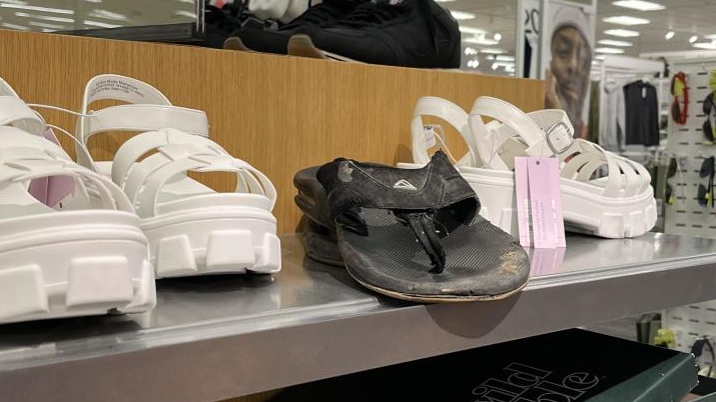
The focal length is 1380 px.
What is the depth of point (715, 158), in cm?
239.3
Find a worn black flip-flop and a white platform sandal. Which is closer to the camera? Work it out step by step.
Worn black flip-flop: at (407, 230), depth ≈ 99.0 cm
White platform sandal: at (539, 133), depth ≈ 122.7 cm
Compare the depths: 99.0 < 122.7
Answer: worn black flip-flop
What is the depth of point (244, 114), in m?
1.186
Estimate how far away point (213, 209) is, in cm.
87.2
